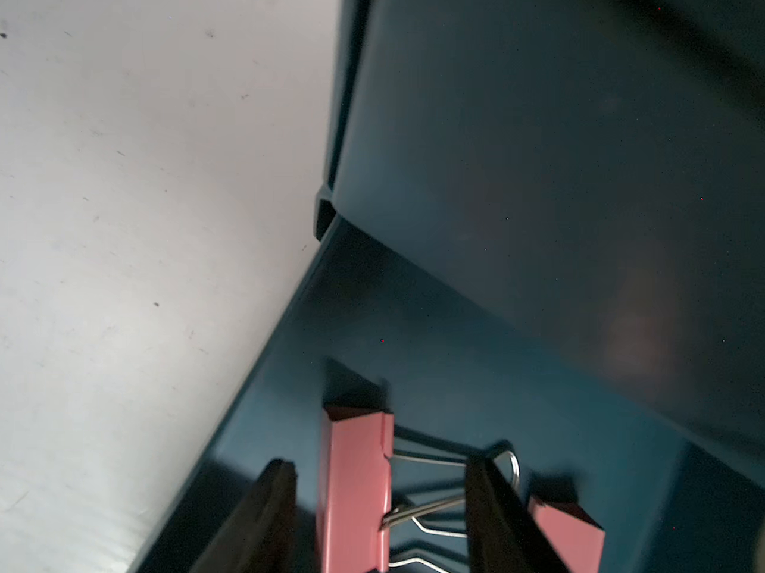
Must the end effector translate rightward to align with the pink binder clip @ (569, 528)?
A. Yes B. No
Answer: A
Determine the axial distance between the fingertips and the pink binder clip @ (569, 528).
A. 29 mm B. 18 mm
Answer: A
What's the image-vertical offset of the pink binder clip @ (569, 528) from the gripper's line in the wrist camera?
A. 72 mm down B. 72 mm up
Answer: A
